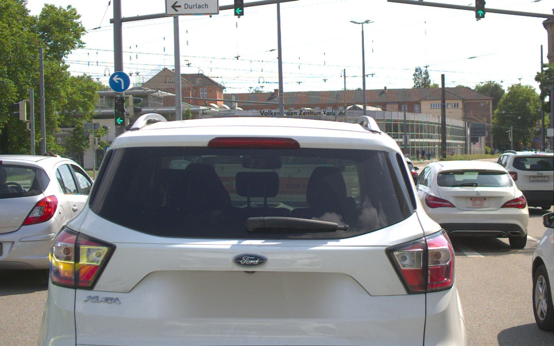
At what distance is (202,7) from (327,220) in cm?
2465

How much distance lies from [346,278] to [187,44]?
3205cm

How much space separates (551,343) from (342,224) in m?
5.13

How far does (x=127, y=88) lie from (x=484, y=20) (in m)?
10.3

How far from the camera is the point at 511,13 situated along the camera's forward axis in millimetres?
28270

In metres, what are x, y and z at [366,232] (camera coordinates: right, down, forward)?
(0.34, 0.23, 3.65)

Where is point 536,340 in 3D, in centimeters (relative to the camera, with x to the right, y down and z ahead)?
(220, 143, 830)

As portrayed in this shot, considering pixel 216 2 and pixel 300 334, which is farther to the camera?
pixel 216 2

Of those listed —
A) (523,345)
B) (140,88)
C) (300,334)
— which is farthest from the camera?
(140,88)

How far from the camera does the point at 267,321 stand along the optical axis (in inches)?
141

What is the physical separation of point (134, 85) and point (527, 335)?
2061 centimetres

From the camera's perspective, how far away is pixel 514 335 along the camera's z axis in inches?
332

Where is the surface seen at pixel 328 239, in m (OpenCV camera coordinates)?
(0.20, 0.26, 3.65)

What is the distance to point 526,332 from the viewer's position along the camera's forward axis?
28.4 feet

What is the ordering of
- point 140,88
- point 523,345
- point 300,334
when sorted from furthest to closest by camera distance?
point 140,88 > point 523,345 > point 300,334

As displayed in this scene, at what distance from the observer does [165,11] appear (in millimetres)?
27650

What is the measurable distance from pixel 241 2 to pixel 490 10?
7025 millimetres

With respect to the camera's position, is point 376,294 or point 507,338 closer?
point 376,294

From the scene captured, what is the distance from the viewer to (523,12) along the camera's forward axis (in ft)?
92.6

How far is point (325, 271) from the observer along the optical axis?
3556 mm

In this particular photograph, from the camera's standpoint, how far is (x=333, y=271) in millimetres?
3567

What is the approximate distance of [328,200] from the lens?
12.1 ft

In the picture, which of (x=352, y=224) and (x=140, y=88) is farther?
(x=140, y=88)
